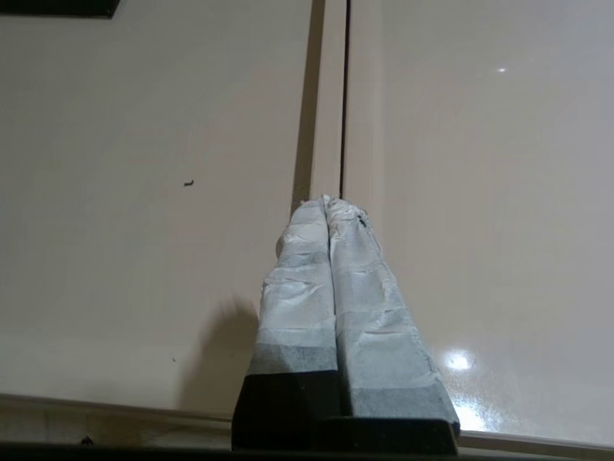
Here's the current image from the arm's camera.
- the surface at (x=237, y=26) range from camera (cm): 31
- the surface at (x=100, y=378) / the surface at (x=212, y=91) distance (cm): 19
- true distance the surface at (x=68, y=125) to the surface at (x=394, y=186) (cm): 22
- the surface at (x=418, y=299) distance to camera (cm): 23
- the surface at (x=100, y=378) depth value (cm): 21
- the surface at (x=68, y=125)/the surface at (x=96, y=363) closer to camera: surface at (x=96, y=363)
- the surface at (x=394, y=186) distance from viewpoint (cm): 25
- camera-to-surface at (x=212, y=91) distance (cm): 29
